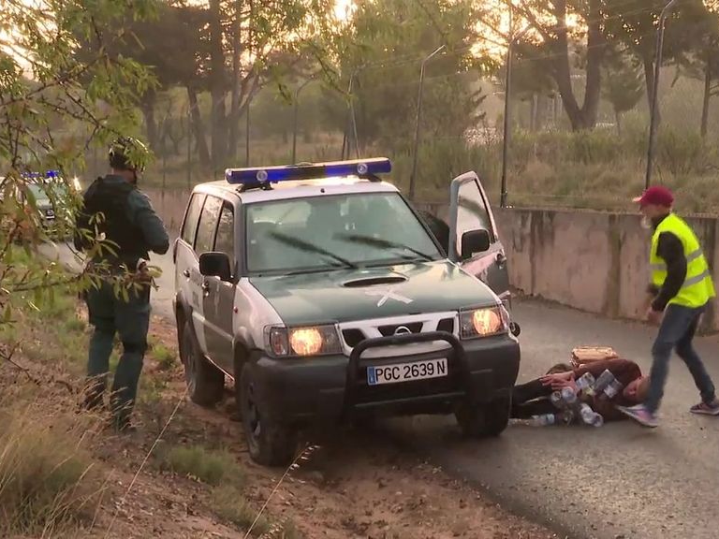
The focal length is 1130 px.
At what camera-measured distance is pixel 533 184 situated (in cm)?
1959

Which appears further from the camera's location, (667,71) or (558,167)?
(558,167)

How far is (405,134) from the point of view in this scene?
27415mm

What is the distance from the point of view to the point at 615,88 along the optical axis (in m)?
23.4

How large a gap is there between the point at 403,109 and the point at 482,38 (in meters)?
21.1

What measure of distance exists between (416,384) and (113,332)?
90.9 inches

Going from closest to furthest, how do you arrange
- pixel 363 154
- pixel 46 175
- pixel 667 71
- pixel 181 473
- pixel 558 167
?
1. pixel 46 175
2. pixel 181 473
3. pixel 667 71
4. pixel 558 167
5. pixel 363 154

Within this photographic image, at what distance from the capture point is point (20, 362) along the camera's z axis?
9276mm

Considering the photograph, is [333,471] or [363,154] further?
[363,154]

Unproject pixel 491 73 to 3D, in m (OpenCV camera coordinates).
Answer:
(0.84, -1.26, 7.20)

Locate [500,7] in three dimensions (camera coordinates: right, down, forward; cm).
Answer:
(206, -385, 1648)

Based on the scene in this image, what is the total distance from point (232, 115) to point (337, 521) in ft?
138

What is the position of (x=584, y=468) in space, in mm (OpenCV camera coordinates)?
(1334, 1179, 6649)

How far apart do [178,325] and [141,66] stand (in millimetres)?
4700

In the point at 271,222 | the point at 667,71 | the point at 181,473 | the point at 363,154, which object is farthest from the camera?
the point at 363,154

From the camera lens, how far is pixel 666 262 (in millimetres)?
7470

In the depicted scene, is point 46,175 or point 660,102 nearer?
point 46,175

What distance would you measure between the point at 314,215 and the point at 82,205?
2.94 m

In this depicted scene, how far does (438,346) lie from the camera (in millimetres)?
6647

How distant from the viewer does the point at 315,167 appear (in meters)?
8.55

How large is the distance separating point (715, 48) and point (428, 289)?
475 inches

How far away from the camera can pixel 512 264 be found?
15182mm

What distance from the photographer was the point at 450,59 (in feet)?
57.5
